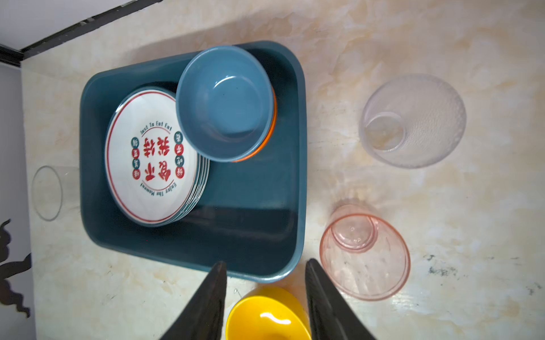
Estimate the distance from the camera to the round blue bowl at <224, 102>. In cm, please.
24.2 cm
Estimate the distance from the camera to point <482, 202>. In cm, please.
20.4 cm
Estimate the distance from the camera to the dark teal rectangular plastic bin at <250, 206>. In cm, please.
28.6 cm
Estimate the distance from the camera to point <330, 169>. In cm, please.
25.3 cm
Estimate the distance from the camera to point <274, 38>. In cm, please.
27.5 cm
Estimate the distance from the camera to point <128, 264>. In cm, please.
37.5 cm
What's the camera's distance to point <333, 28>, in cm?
25.0 cm
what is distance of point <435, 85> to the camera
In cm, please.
15.5 cm
